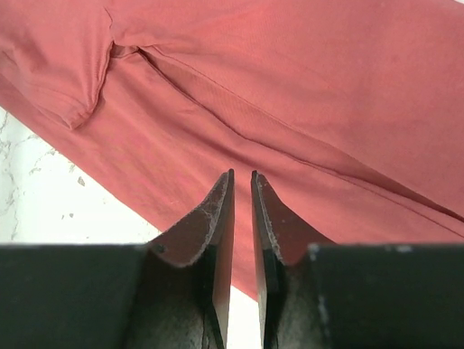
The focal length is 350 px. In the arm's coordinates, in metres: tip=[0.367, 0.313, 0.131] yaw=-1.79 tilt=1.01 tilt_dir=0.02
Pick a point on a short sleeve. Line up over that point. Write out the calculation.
Short sleeve: pixel (32, 21)
Where the gripper would land: (299, 176)
Error right in the image ≈ -0.270 m
Error up in the image ≈ 0.158 m
Image right, in the arm's axes = (cos(yaw), sin(yaw)) = (cos(-1.79), sin(-1.79)) = (-0.217, -0.976)
Image up, in the arm's axes = (-sin(yaw), cos(yaw)) = (0.976, -0.217)
Move = error right × image right + error up × image up = -0.270 × (-0.217, -0.976) + 0.158 × (0.976, -0.217) = (0.213, 0.229) m
New position = tip + move = (0.367, 0.313) + (0.213, 0.229) = (0.580, 0.542) m
Distance to move = √(0.213² + 0.229²) = 0.313 m
Lined up before moving (within 0.02 m)? 0.313 ≥ 0.02, so no
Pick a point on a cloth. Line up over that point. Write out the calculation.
Cloth: pixel (174, 50)
Where the gripper would land: (299, 176)
Error right in the image ≈ -0.099 m
Error up in the image ≈ 0.103 m
Image right, in the arm's axes = (cos(yaw), sin(yaw)) = (cos(-1.79), sin(-1.79)) = (-0.217, -0.976)
Image up, in the arm's axes = (-sin(yaw), cos(yaw)) = (0.976, -0.217)
Move = error right × image right + error up × image up = -0.099 × (-0.217, -0.976) + 0.103 × (0.976, -0.217) = (0.122, 0.074) m
New position = tip + move = (0.367, 0.313) + (0.122, 0.074) = (0.489, 0.387) m
Distance to move = √(0.122² + 0.074²) = 0.143 m
Lined up before moving (within 0.02 m)? 0.143 ≥ 0.02, so no
